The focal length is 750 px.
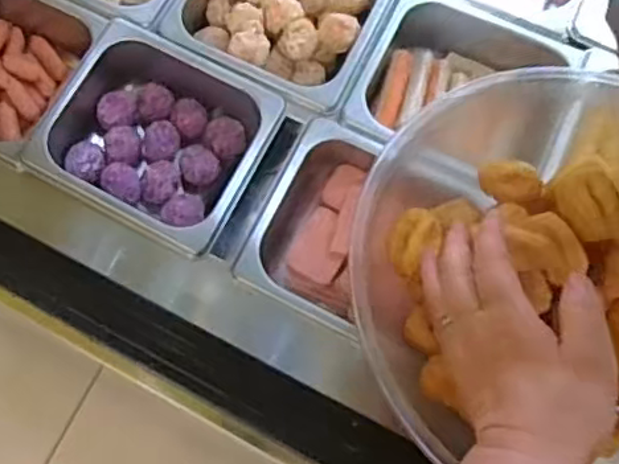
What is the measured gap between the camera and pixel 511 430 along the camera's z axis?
41.0cm

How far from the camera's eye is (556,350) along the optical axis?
0.412 m

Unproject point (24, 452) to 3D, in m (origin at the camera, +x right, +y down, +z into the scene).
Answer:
(-0.468, 0.360, 1.200)

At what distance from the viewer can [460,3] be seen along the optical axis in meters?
0.672

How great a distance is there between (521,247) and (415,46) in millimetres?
281

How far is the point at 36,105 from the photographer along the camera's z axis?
63.2 cm

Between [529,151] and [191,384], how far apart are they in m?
0.337

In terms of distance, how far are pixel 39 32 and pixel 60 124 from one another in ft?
0.438

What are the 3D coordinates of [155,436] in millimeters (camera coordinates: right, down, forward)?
(-263, 340, 1264)

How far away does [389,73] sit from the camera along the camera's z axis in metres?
0.686

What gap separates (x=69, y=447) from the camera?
4.035 feet

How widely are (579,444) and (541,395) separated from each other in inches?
1.03

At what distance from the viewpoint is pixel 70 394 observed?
123.7 centimetres

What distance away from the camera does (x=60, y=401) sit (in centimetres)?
122.9

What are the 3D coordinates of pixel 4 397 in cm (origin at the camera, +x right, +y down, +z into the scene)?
(-50.4, 27.3, 119.8)

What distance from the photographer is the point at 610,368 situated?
41.0cm

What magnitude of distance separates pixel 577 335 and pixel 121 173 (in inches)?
14.55
